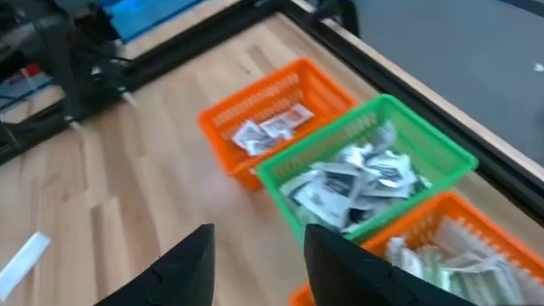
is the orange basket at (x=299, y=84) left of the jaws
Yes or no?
no
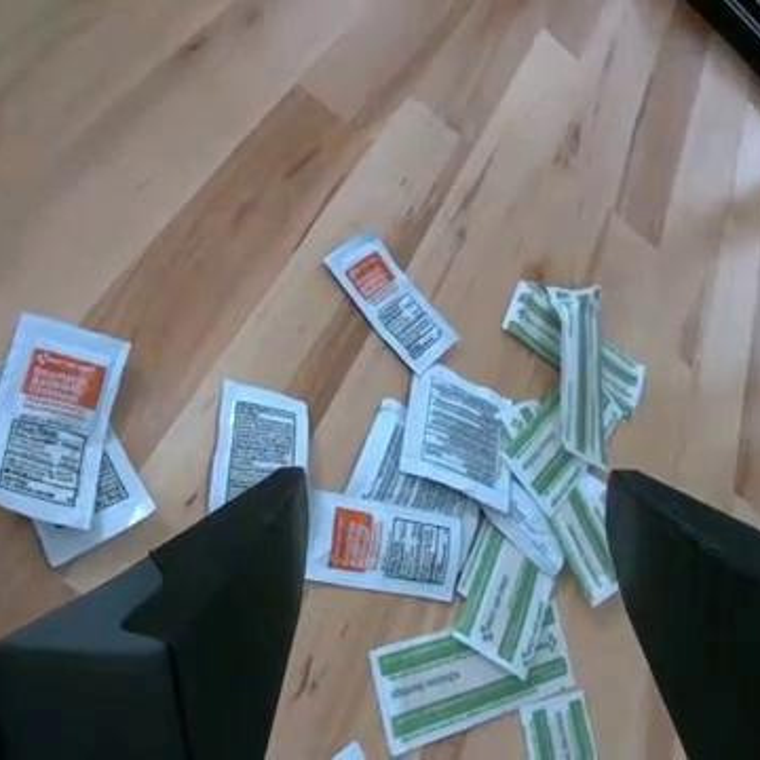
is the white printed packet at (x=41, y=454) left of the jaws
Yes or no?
yes
